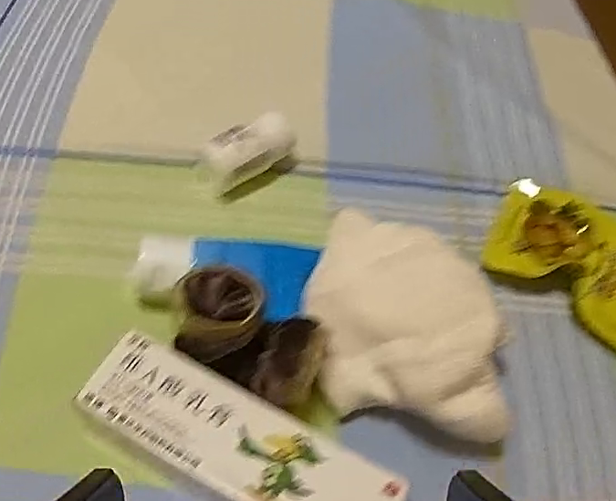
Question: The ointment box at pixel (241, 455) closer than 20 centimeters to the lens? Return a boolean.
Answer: False

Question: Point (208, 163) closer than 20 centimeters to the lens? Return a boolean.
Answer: False

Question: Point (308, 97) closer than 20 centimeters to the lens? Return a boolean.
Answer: False

